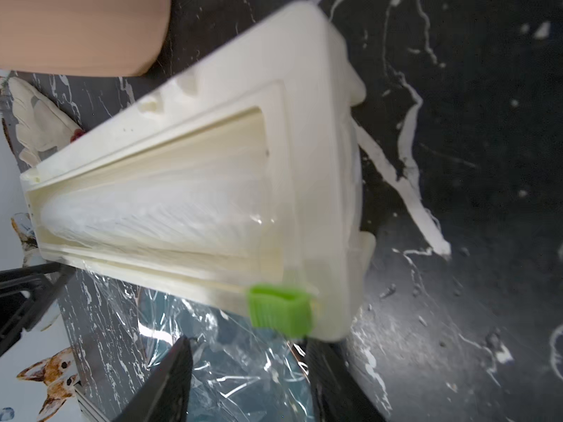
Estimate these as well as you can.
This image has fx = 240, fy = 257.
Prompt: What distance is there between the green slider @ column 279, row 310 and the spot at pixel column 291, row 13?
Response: 7.9 cm

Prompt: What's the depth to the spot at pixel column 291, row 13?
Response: 6.3 cm

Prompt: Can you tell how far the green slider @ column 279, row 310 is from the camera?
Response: 7.7 cm

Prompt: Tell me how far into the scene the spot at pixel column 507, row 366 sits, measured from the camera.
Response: 12.7 cm

